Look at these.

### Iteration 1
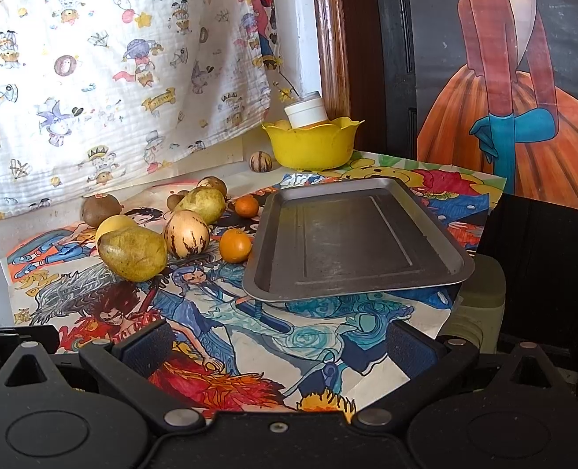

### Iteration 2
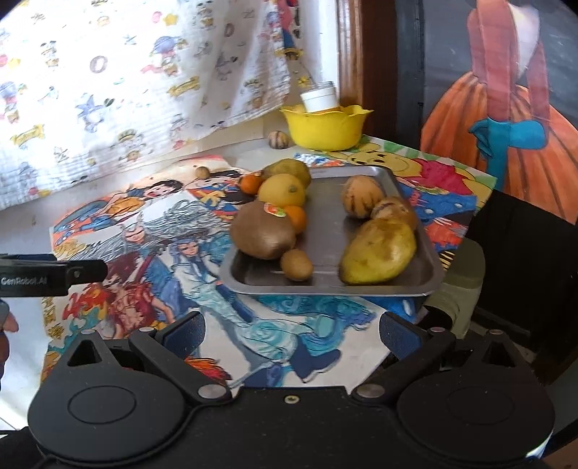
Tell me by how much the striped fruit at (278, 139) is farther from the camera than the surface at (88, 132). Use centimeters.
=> about 29.5 cm
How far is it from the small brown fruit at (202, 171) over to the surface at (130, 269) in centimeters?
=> about 28.5 cm
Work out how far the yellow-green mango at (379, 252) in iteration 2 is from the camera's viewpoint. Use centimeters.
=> about 20.4 cm
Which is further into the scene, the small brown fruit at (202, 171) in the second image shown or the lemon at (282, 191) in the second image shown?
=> the small brown fruit
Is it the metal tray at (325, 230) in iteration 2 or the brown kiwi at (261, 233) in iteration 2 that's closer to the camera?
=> the brown kiwi
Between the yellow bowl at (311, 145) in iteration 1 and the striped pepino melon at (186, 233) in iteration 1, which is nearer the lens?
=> the striped pepino melon
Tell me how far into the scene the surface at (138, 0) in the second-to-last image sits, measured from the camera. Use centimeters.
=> about 39.8 cm
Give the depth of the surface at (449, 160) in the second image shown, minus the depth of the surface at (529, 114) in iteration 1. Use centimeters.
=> -12.8 cm
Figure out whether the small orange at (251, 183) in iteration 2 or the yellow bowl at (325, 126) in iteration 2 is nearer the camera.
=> the small orange
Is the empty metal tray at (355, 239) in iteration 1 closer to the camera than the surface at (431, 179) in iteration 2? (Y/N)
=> Y
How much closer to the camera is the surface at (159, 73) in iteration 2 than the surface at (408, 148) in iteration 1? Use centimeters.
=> 56.1 cm
